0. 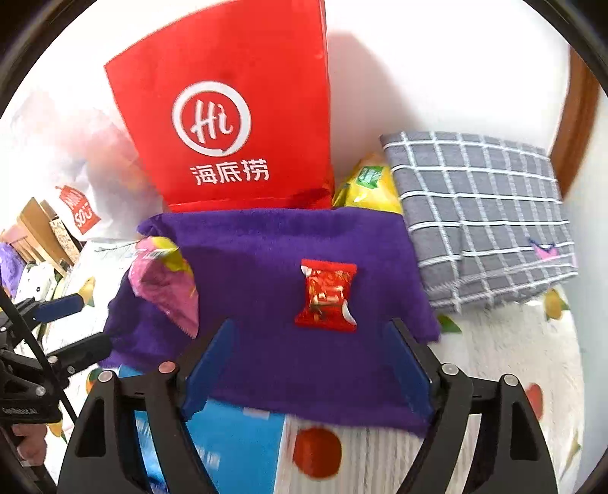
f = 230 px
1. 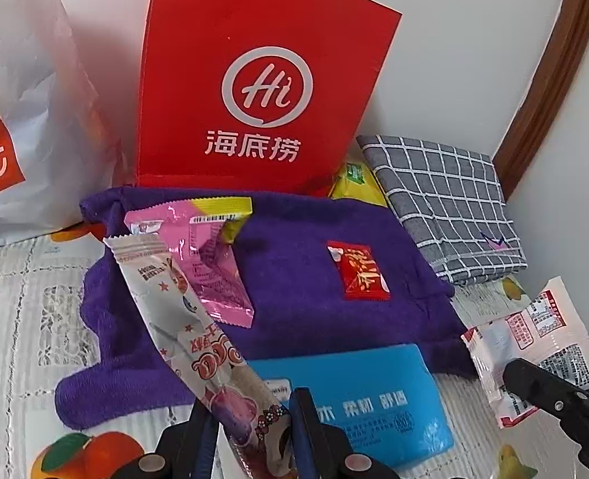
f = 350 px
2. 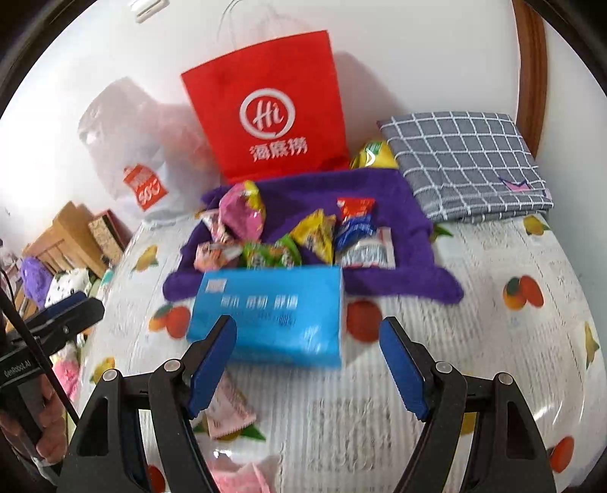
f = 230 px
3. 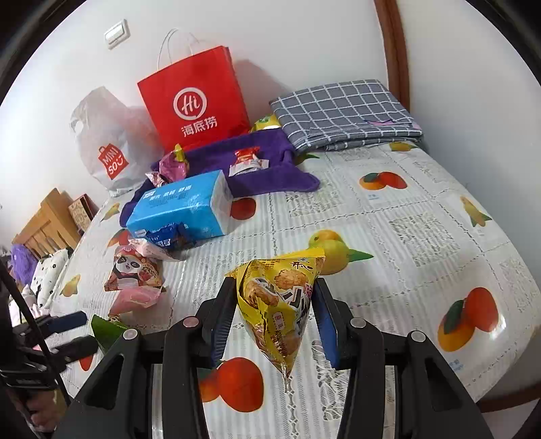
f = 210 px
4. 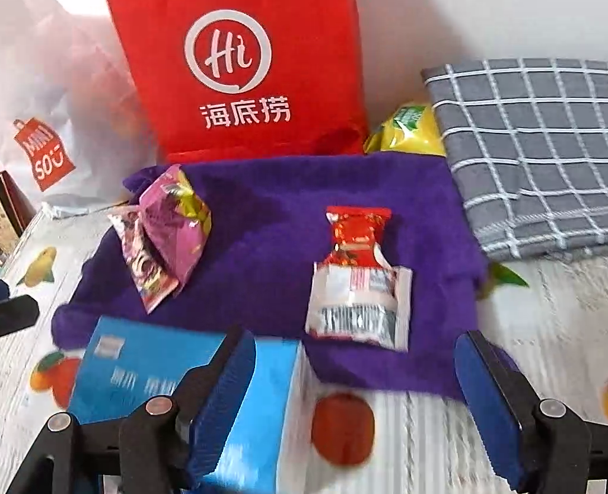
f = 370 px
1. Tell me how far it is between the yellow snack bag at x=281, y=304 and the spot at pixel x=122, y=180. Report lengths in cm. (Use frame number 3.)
About 60.4cm, straight-line.
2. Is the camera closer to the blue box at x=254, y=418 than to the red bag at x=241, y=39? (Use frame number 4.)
Yes
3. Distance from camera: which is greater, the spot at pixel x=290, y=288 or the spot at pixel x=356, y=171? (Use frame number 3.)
The spot at pixel x=356, y=171 sits farther back.
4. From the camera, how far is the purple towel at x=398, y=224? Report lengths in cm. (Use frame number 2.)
Around 30.2cm.
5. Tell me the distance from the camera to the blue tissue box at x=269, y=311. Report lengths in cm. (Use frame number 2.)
20.2cm.
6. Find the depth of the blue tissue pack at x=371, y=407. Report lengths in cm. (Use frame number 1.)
Estimated at 18.9cm.
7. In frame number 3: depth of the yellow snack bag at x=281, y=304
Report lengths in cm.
About 8.6cm.
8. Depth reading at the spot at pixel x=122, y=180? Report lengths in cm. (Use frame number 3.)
46.6cm.
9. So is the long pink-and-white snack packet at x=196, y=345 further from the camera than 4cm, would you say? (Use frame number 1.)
Yes
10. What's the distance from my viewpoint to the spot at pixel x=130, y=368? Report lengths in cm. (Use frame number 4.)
That's 20.0cm.
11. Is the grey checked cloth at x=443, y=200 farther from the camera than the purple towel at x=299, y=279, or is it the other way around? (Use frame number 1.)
The grey checked cloth is farther.
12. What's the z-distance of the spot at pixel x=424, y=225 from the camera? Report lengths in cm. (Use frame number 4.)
The camera is 29.3cm from the spot at pixel x=424, y=225.
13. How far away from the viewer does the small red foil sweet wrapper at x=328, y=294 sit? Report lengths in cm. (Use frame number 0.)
21.1cm, roughly.
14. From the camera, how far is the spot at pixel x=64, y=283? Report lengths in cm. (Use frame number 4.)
35.2cm.
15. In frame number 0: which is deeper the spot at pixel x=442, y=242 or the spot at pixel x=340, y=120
The spot at pixel x=340, y=120 is more distant.
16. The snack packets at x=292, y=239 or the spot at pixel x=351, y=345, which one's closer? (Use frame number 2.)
That would be the spot at pixel x=351, y=345.
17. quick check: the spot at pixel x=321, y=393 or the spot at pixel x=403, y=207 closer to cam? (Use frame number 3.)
The spot at pixel x=321, y=393 is nearer the lens.
